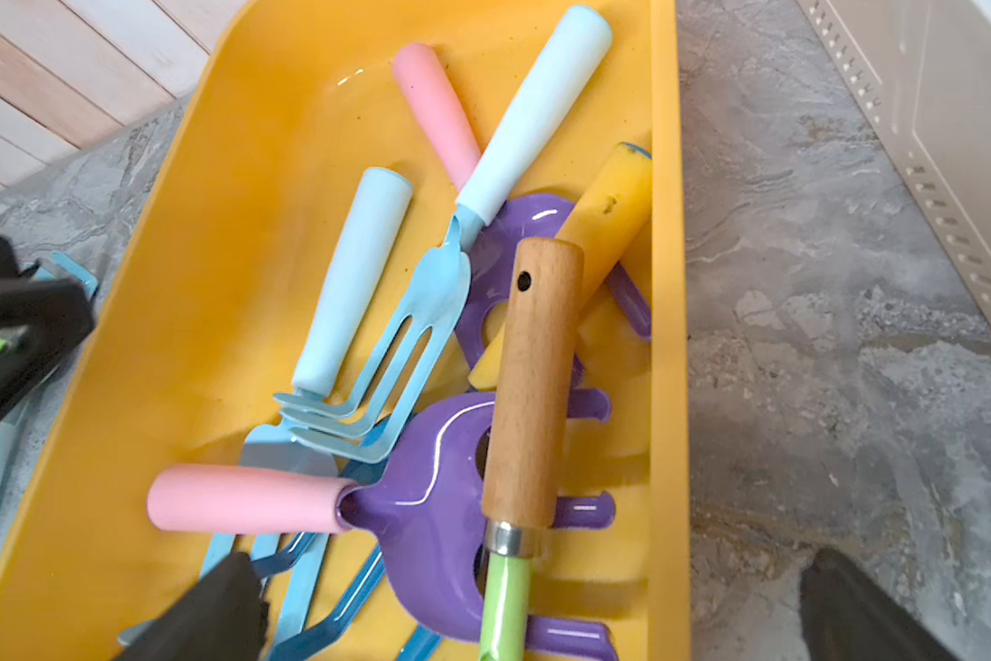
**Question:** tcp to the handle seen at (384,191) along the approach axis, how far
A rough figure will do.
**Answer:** about 20 cm

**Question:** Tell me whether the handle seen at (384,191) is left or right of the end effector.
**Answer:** left

